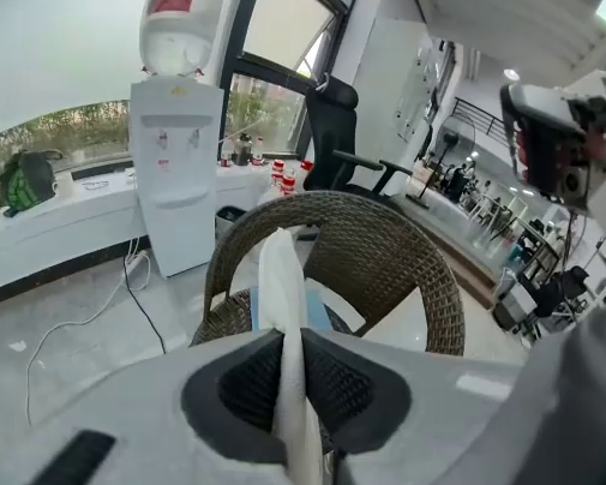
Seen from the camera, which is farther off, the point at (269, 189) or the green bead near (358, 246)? This image doesn't seem to have a green bead in it.
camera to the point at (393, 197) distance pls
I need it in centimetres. About 240.0 cm from the camera.
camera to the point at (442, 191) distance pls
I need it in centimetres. Somewhere near 417.7 cm.
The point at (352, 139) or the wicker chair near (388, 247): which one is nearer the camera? Closer: the wicker chair near (388, 247)
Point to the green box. This photo doesn't show any green box.
